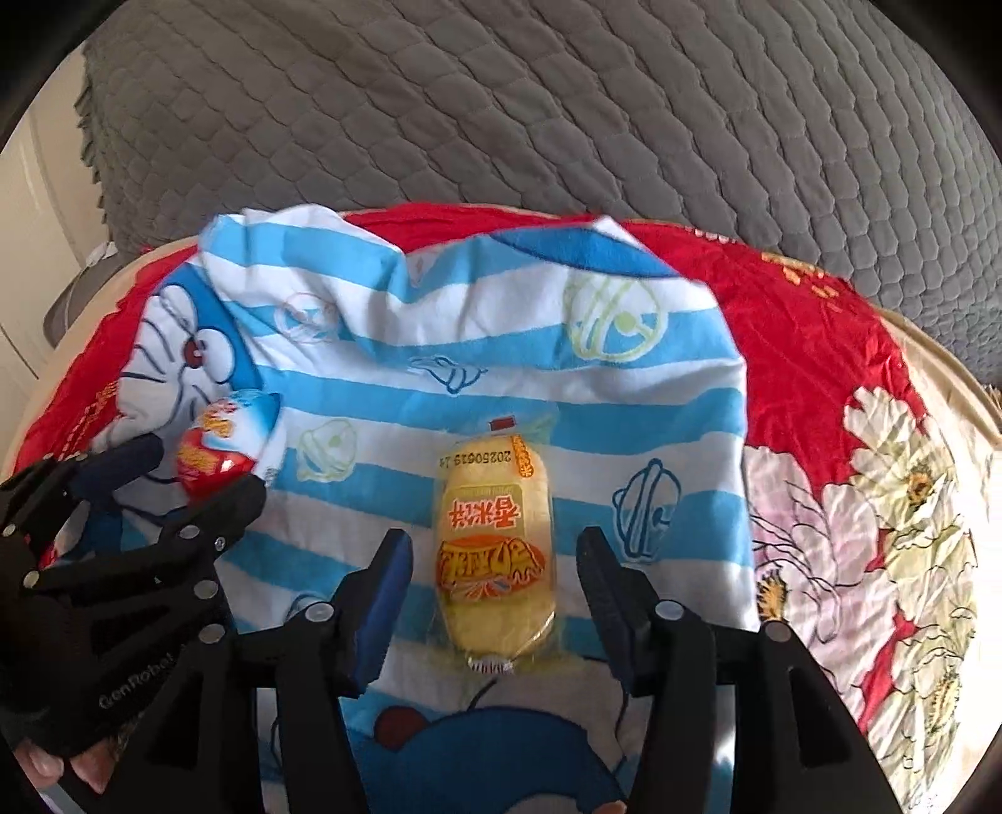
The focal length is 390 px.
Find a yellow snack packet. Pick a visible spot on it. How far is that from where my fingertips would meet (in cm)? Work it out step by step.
Where the fingertips would meet: at (501, 543), depth ≈ 12.9 cm
Yellow snack packet: at (495, 530), depth ≈ 12.0 cm
Ahead = object depth - fingertip depth = 12.0 - 12.9 = -0.9 cm
Right of the fingertips ≈ -0.2 cm
Down from the fingertips ≈ -0.7 cm
Distance = sqrt(ahead^2 + right^2 + down^2) = sqrt((-0.9)^2 + (-0.2)^2 + (-0.7)^2) = 1.2 cm
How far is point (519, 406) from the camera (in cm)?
17.1
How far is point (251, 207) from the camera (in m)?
0.34
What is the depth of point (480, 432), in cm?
17.0
